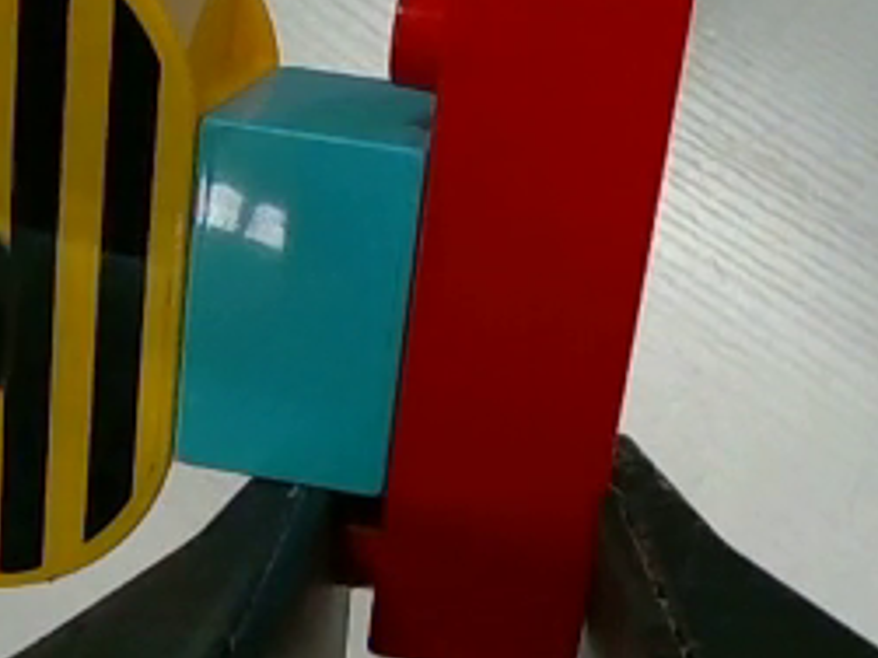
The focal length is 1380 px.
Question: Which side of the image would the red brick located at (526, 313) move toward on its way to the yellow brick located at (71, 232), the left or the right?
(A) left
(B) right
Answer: (A)

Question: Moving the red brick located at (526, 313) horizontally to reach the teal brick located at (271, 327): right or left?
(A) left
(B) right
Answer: (A)

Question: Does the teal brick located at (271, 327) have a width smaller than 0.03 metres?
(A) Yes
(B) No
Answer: (A)

